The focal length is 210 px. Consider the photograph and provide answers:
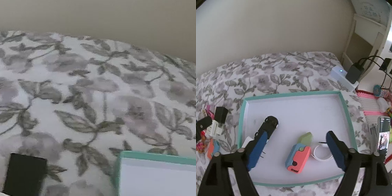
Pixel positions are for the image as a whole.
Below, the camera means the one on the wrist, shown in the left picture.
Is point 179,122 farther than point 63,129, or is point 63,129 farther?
point 179,122

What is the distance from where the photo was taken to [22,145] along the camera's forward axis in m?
0.246

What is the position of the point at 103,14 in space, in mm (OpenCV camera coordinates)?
(18, -187, 449)

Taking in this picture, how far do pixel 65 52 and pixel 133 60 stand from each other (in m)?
0.131

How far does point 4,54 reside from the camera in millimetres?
364

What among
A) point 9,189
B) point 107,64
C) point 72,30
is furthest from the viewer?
point 72,30

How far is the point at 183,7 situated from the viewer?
0.434m

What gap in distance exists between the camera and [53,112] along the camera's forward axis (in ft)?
0.951

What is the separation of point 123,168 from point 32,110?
14.5 cm

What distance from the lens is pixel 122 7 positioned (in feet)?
1.439

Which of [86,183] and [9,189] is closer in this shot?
[9,189]

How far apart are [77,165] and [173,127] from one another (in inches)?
6.62

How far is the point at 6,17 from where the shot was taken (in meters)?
0.430

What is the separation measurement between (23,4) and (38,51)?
0.134 m

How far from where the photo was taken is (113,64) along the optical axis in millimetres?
392

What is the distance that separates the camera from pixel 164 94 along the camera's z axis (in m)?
0.368

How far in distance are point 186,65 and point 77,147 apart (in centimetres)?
33.8

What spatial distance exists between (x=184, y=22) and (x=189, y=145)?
30.0cm

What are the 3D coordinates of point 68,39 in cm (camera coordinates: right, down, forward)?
(-5.5, -12.2, 42.6)

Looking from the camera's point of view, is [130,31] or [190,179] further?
[130,31]

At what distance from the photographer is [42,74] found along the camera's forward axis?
339mm

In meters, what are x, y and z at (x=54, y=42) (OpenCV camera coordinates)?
(-0.080, -0.113, 0.410)

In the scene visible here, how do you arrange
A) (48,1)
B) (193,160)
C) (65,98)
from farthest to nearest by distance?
(48,1)
(65,98)
(193,160)
